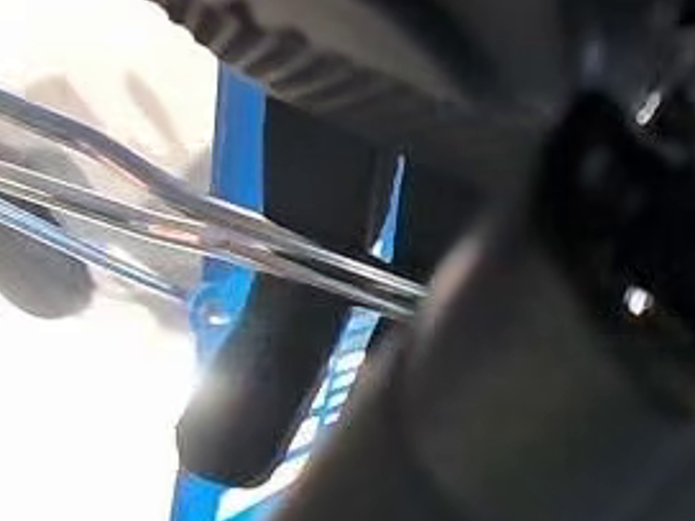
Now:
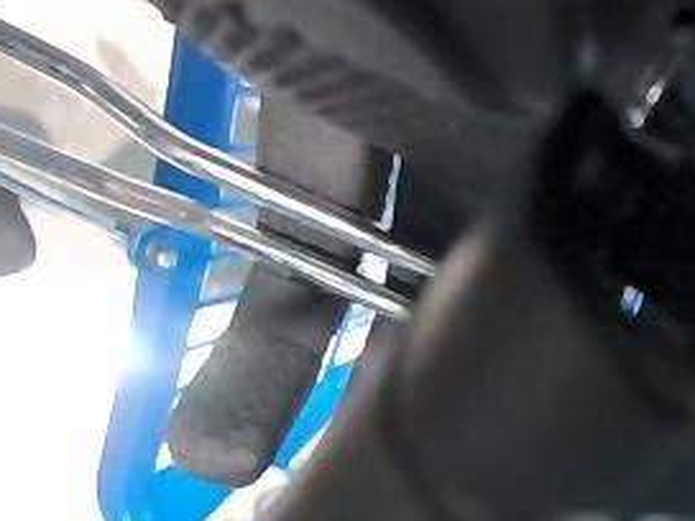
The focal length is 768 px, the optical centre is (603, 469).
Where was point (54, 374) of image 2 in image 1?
[119, 407]
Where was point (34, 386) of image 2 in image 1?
[101, 422]
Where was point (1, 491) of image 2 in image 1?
out of view
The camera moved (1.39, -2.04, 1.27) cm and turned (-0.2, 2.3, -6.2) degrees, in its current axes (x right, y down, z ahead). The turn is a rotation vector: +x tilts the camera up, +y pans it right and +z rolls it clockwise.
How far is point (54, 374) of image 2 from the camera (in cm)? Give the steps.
Same point in image 1: (119, 407)
Lens distortion: small
Corrected for the turn = (119, 407) rotated by (0.2, -2.3, 6.2) degrees = (85, 348)
Disparity in x = 85 − 54 = 31 px
Pixels from centre = 85 − 603 = -518 px
Depth = (focal length × move right − pixels from centre × move ahead) ÷ disparity = (768 × 1.39 − (-518) × 1.27) ÷ 31 = (1067.52 − (-657.86)) ÷ 31 = 1725.38 ÷ 31 = 55.7 cm
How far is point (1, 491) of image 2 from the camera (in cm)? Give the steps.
Same point in image 1: out of view, so can't triangulate
Depth by eye ≈ 60.5 cm
